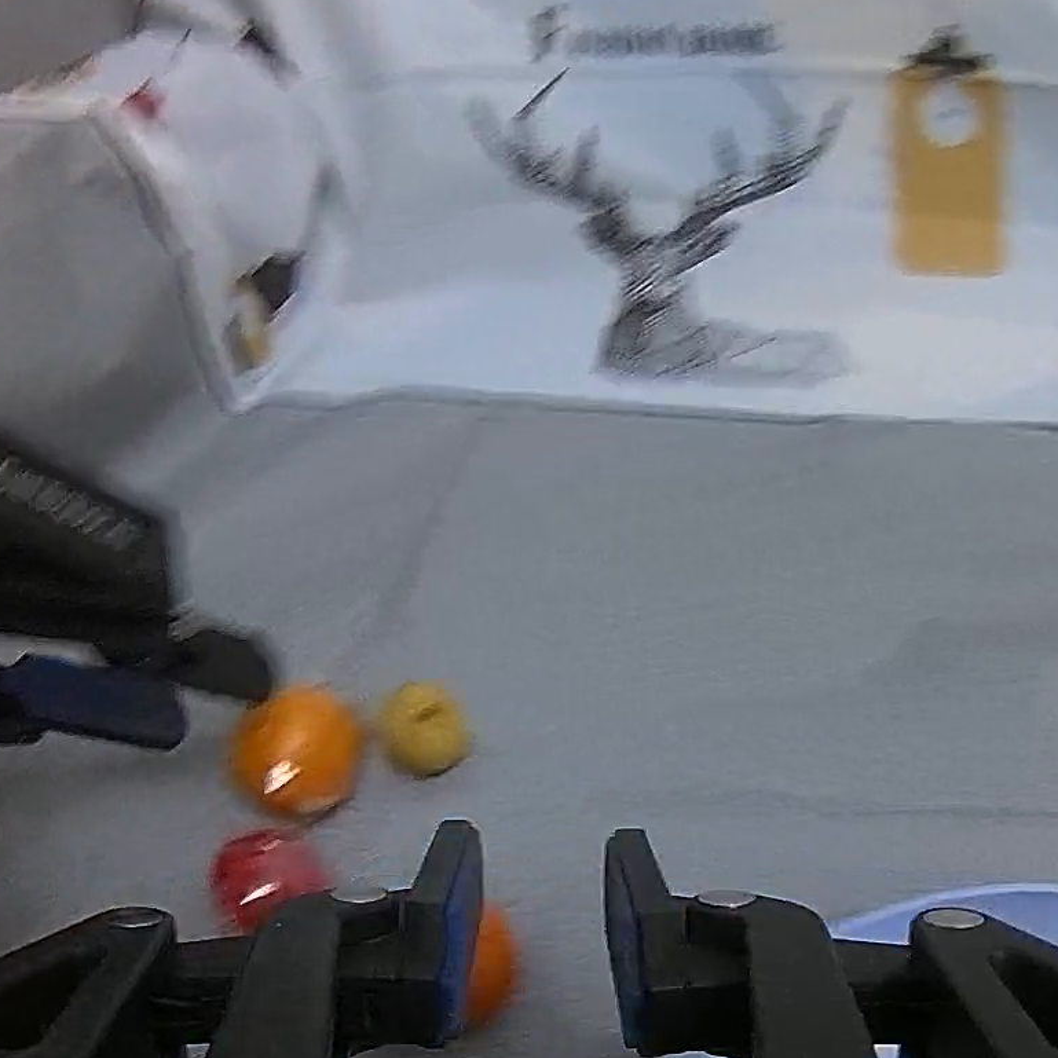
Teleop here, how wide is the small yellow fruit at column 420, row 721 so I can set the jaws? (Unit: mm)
25 millimeters
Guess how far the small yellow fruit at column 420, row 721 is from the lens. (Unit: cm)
29.9 centimeters
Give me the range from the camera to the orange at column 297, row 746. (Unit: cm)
28.2 centimeters
